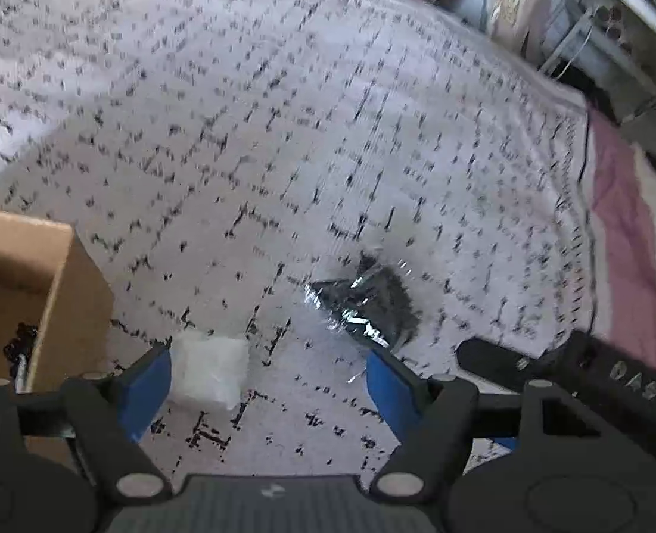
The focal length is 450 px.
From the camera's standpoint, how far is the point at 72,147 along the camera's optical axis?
276mm

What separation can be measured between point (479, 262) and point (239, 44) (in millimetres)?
294

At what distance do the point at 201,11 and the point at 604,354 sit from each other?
1.458ft

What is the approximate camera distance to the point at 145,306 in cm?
24.7

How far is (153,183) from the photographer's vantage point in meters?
0.285

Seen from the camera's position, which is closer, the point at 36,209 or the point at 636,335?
the point at 36,209

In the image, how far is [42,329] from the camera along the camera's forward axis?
0.460 ft

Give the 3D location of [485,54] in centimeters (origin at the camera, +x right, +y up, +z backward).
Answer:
(21.6, 27.3, -51.1)

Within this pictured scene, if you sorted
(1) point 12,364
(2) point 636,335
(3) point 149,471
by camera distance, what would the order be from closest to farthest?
(3) point 149,471 → (1) point 12,364 → (2) point 636,335

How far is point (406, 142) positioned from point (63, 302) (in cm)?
30.6

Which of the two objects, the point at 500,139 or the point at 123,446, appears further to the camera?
the point at 500,139

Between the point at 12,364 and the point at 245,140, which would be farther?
the point at 245,140

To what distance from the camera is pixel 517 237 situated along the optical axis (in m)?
0.377

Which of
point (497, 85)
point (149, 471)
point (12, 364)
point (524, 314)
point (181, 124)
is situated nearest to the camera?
point (149, 471)

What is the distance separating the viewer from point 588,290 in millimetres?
394

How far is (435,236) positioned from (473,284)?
1.91 inches

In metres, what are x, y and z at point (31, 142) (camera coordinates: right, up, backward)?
(-0.217, 0.092, -0.266)

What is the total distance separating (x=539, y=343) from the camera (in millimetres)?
338

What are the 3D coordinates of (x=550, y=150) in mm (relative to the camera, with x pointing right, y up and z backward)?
(276, 136, -480)

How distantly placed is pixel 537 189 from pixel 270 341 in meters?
0.332

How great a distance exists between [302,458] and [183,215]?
171 mm

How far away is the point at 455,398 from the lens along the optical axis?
0.302 feet

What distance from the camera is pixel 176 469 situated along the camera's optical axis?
21.2cm
